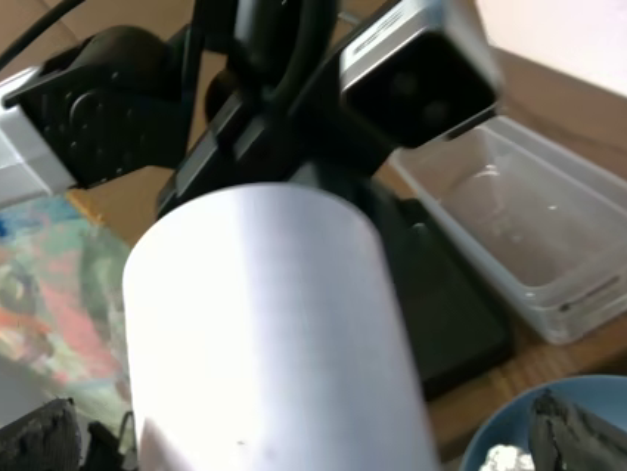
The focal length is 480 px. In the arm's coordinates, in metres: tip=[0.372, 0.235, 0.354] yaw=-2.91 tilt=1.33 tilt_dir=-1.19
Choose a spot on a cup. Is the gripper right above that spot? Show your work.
Cup: at (269, 340)
Where the gripper would land: (293, 439)
Gap right in the image ≈ 0.005 m (measured parallel to the ground, though from here the point appears left of the landing spot)
Gap up in the image ≈ 0.010 m
Image right, in the arm's axes = (cos(yaw), sin(yaw)) = (cos(-2.91), sin(-2.91)) = (-0.973, -0.230)
Image up, in the arm's axes = (-sin(yaw), cos(yaw)) = (0.230, -0.973)
Move = gap right × image right + gap up × image up = 0.005 × (-0.973, -0.230) + 0.010 × (0.230, -0.973) = (-0.003, -0.011) m
New position = tip + move = (0.372, 0.235) + (-0.003, -0.011) = (0.369, 0.224) m
Length of the move = √((-0.003)² + (-0.011)²) = 0.011 m
Lined up (within 0.02 m)? 0.011 < 0.02, so yes
